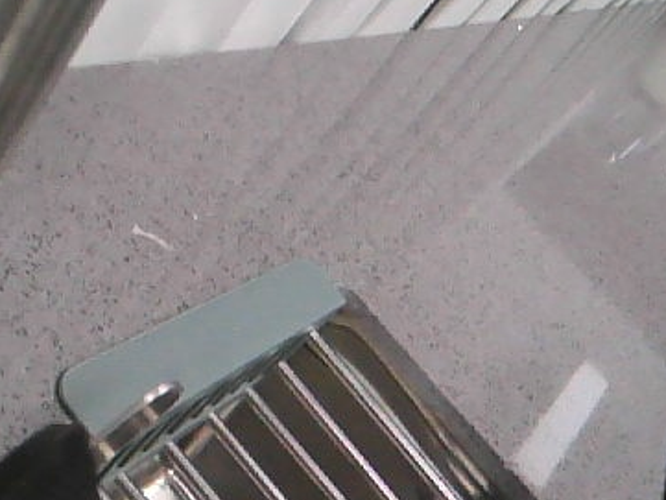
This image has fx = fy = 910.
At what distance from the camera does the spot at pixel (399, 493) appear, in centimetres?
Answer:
About 51.1 cm.
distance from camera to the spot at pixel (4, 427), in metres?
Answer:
The spot at pixel (4, 427) sits about 0.347 m away.
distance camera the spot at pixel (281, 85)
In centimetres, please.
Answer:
It's 64.5 cm away.
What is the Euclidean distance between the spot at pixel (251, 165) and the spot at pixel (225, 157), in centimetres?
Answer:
About 1.9 cm.
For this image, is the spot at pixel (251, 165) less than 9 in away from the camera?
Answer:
No.
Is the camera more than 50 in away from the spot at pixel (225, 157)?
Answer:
No.
